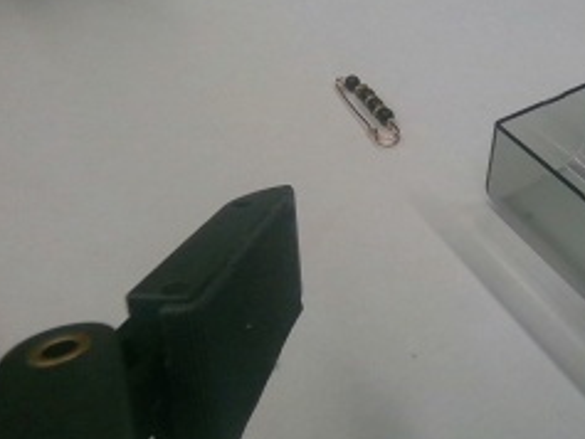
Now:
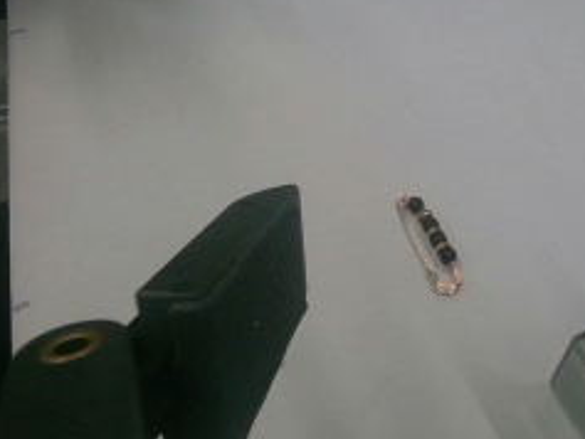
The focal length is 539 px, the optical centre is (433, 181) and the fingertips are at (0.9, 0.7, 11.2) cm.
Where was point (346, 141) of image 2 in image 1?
[283, 44]
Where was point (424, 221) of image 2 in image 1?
[361, 93]
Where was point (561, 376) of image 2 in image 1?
[493, 178]
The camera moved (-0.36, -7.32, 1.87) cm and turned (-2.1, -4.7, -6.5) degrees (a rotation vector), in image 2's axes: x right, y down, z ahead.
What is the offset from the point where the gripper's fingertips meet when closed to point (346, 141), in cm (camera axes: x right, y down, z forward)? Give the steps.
Same point in image 1: (283, 44)
Lens distortion: small
Corrected for the turn = (283, 44) rotated by (2.1, 4.7, 6.5) degrees = (346, 12)
Parallax in y = 12 − 141 = -129 px
Pixels from centre = 12 − 181 = -169 px
Depth = (focal length × move down − pixels from centre × move ahead) / parallax = (539 × (-7.32) − (-169) × 1.87) / (-129) = (-3945.48 − (-316.03)) / (-129) = -3629.45 / (-129) = 28.1 cm
Right of the camera = (x − centre x) × depth / focal length = (346 − 433) × 28.1 / 539 = -4.5 cm
Down from the camera = (y − centre y) × depth / focal length = (141 − 181) × 28.1 / 539 = -2.1 cm
Offset = (right, down, depth) − fingertips = (-4.5, -2.1, 28.1) − (0.9, 0.7, 11.2) = (-5.4, -2.8, 16.9) cm
Is that point where the fingertips would close? no
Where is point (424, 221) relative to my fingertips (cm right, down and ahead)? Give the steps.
Same point in image 1: (361, 93)
Lens distortion: small
Corrected for the turn = (361, 93) rotated by (2.1, 4.7, 6.5) degrees = (417, 68)
Parallax in y = 68 − 221 = -153 px
Pixels from centre = 68 − 181 = -113 px
Depth = (focal length × move down − pixels from centre × move ahead) / parallax = (539 × (-7.32) − (-113) × 1.87) / (-153) = (-3945.48 − (-211.31)) / (-153) = -3734.17 / (-153) = 24.4 cm
Right of the camera = (x − centre x) × depth / focal length = (424 − 433) × 24.4 / 539 = -0.4 cm
Down from the camera = (y − centre y) × depth / focal length = (221 − 181) × 24.4 / 539 = 1.8 cm
Offset = (right, down, depth) − fingertips = (-0.4, 1.8, 24.4) − (0.9, 0.7, 11.2) = (-1.3, 1.1, 13.2) cm
Is that point where the fingertips would close? no
